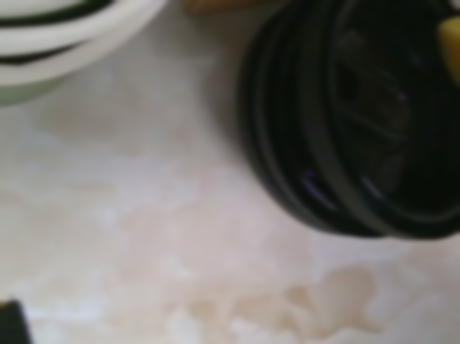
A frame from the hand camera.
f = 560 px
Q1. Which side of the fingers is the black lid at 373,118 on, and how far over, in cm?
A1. Right 2.5 cm.

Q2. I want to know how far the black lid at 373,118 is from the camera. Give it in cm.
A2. Roughly 19.9 cm.

